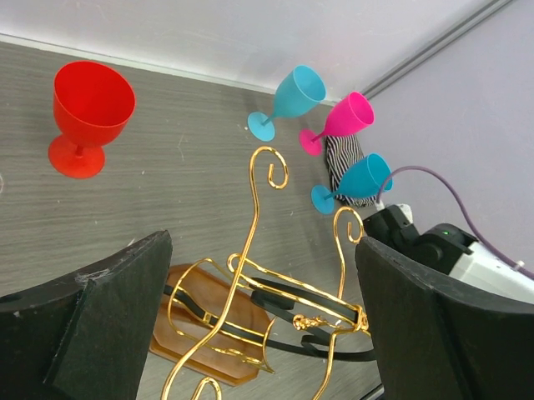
How far does the gold curl at (218,327) sit from the gripper fingertips?

Looks like 4.4 inches.

